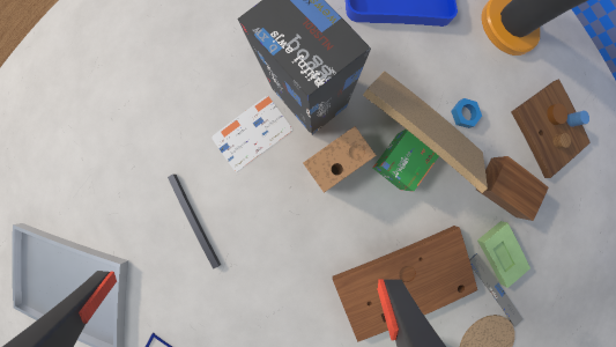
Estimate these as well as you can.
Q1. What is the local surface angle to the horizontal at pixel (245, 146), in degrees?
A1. 0

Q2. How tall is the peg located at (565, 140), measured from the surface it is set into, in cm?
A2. 1.7

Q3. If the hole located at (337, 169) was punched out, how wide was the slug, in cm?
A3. 1.2

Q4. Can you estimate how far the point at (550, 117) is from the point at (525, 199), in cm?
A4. 12.5

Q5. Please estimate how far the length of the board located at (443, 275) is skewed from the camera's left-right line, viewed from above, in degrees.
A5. 22

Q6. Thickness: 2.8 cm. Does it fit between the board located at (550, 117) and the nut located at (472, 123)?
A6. Yes

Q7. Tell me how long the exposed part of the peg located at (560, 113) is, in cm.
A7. 1.4

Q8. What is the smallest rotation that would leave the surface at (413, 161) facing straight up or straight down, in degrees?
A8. 0

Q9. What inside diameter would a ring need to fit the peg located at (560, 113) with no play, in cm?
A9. 2.7

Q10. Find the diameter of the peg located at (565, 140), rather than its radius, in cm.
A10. 2.0

